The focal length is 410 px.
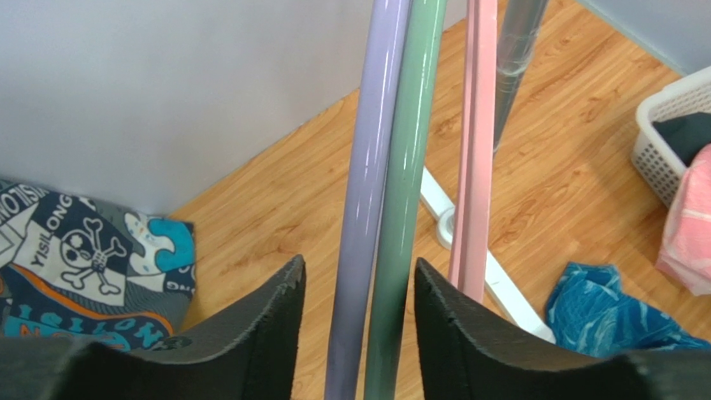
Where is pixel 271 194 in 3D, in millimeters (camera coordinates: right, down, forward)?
(-129, -8, 636)

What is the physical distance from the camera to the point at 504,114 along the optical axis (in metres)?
0.300

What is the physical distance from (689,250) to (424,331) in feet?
1.635

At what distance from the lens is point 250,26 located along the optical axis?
1.571 ft

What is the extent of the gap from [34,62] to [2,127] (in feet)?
0.245

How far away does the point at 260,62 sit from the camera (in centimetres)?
53.0

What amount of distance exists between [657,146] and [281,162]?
1.689 feet

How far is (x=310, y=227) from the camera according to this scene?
1.997 ft

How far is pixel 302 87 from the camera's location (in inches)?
24.19

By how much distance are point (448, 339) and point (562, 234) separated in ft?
1.833

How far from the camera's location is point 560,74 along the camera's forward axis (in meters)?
0.686

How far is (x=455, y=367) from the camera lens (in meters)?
0.082

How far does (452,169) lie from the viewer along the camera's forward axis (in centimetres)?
63.1

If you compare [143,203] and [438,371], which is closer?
[438,371]

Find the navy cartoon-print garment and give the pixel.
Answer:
(44, 259)

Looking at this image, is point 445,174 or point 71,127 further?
point 445,174

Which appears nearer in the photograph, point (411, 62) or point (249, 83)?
point (411, 62)

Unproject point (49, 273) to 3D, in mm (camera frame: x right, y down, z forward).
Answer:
(-313, 75, 420)

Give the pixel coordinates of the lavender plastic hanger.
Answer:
(369,173)
